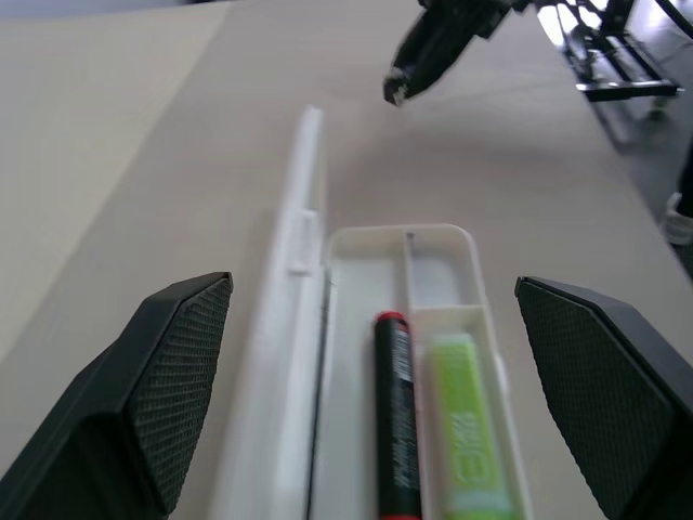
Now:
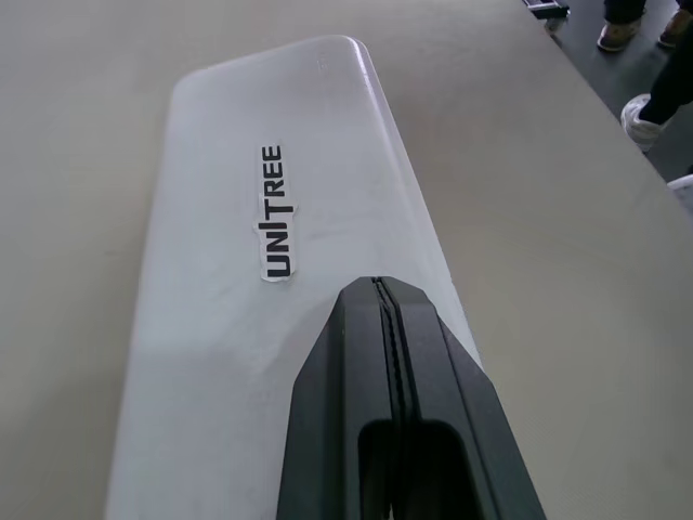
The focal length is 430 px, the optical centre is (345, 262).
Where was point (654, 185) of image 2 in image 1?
out of view
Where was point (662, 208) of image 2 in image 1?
out of view
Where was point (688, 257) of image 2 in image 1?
out of view
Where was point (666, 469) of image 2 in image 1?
out of view
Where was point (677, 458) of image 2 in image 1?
out of view
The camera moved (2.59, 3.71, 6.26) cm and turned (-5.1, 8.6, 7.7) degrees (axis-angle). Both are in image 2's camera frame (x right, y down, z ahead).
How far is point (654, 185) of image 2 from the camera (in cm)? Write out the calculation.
Match in image 1: out of view, so can't triangulate
Depth ≈ 16.6 cm
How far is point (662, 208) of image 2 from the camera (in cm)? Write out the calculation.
Match in image 1: out of view, so can't triangulate
Depth ≈ 15.9 cm
